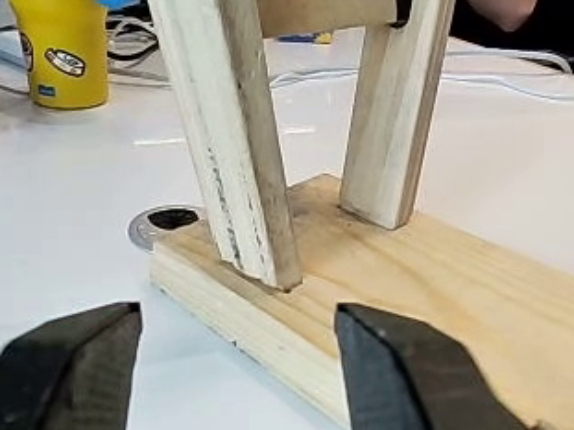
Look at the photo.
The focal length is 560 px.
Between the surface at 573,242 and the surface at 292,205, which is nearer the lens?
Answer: the surface at 292,205
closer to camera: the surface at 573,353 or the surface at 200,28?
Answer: the surface at 200,28
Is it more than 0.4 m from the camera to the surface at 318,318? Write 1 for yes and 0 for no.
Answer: 0
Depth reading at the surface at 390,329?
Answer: approximately 0.084 m
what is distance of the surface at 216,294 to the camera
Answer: approximately 0.234 m
